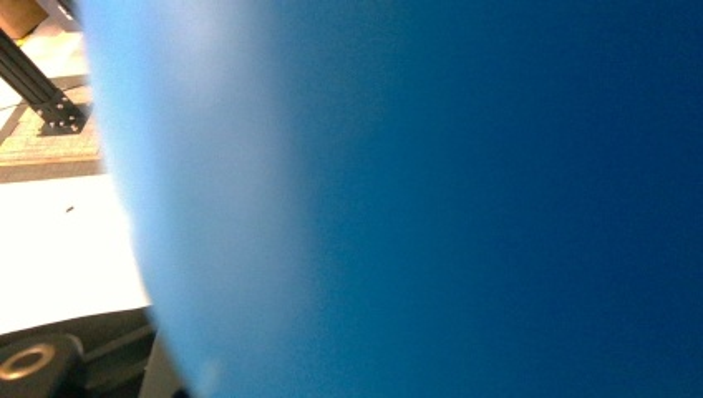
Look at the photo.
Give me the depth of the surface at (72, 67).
approx. 1160 millimetres
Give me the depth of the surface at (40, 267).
approx. 848 millimetres
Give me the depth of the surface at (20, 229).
approx. 916 millimetres
